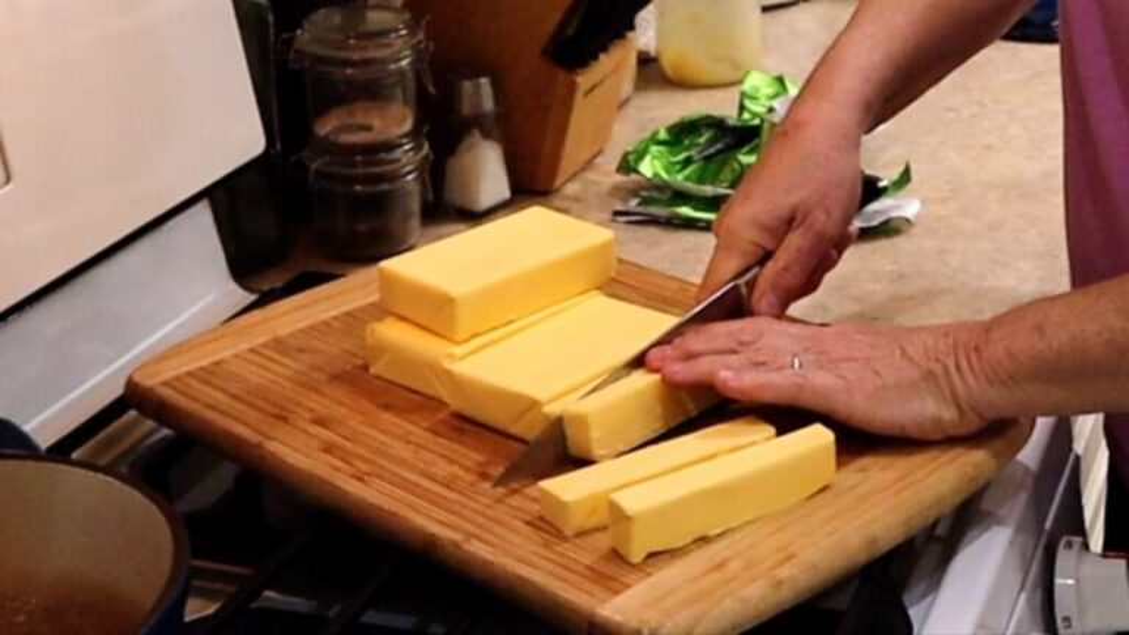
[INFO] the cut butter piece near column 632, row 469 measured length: 12 cm
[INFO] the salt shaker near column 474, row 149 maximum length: 9 cm
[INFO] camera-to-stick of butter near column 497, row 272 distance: 138 cm
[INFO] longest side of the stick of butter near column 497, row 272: 13 cm
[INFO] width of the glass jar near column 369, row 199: 9 cm
